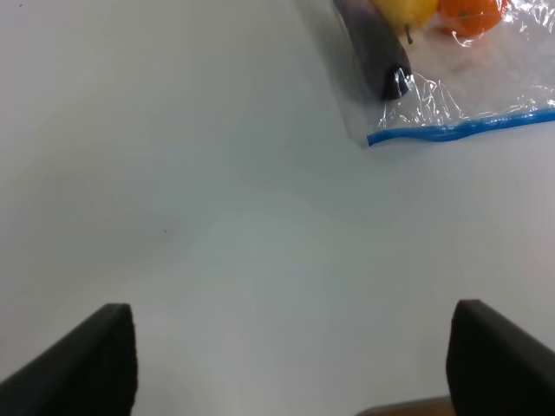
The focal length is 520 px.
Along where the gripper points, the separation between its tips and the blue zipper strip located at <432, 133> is 0.317 m.
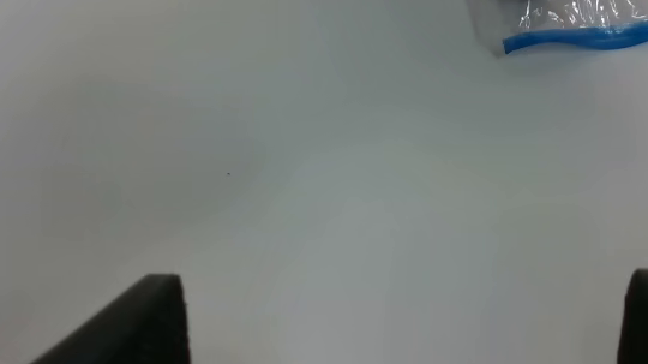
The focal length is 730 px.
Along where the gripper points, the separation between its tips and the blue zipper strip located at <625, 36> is 0.315 m.
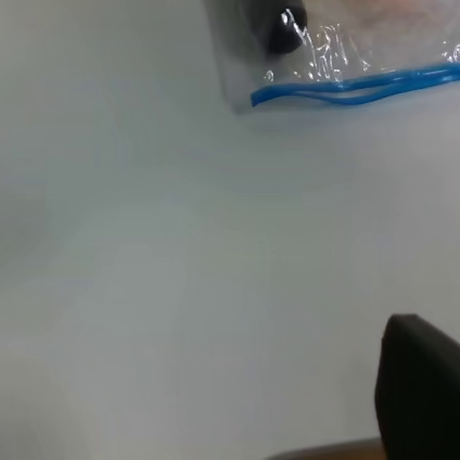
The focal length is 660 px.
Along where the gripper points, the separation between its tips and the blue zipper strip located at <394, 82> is 0.348 m.
